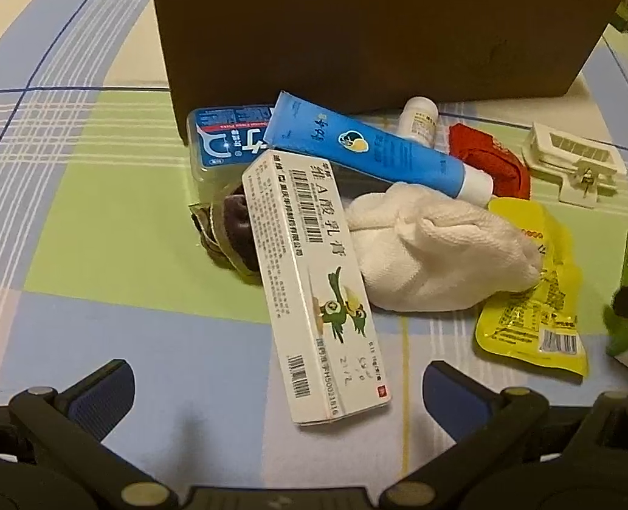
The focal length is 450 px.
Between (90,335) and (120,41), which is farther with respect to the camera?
(120,41)

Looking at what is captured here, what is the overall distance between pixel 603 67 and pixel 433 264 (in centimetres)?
38.8

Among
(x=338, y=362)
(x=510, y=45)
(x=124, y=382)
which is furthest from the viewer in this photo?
(x=510, y=45)

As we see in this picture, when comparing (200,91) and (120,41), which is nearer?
(200,91)

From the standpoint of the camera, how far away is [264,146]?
236 mm

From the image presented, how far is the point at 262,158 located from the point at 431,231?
8.4cm

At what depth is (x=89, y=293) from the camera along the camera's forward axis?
23.0cm

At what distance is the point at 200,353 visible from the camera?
220 mm

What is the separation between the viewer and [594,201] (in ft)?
0.990

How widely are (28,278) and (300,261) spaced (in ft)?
0.541

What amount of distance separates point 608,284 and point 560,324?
2.85 inches

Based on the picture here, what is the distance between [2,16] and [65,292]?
1.132 feet

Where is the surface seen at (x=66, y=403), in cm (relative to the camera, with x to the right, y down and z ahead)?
(-5.6, 3.4, 8.9)

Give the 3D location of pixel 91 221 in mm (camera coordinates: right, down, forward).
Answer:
(-133, -21, 252)

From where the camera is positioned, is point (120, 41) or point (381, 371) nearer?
point (381, 371)

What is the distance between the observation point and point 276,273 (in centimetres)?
20.3

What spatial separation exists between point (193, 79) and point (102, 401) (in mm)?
183

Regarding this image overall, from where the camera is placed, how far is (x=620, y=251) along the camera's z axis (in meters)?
0.285

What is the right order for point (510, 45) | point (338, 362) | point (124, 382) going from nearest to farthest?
point (124, 382) < point (338, 362) < point (510, 45)

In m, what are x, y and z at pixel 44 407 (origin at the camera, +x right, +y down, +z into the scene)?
(-0.056, 0.032, 0.080)

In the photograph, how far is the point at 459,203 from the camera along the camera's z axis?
19.3cm

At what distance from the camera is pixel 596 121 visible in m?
0.348

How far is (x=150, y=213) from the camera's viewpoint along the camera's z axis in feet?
0.850
